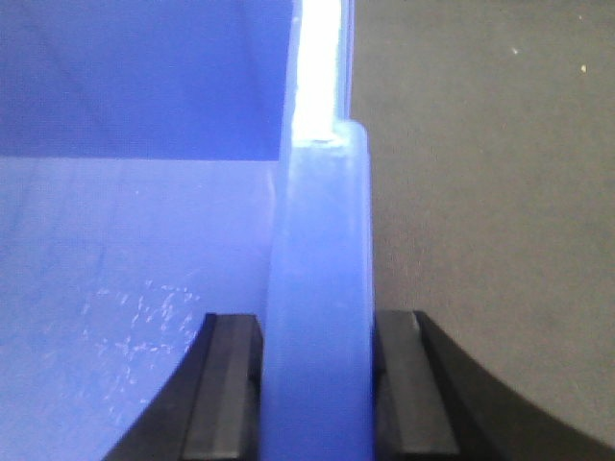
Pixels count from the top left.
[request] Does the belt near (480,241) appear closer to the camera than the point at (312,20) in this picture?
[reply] Nope
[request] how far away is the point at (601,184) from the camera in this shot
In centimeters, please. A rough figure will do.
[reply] The point at (601,184) sits about 54 centimeters away.
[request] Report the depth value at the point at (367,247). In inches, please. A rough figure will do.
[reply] Its depth is about 4 inches.
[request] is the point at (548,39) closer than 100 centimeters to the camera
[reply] Yep
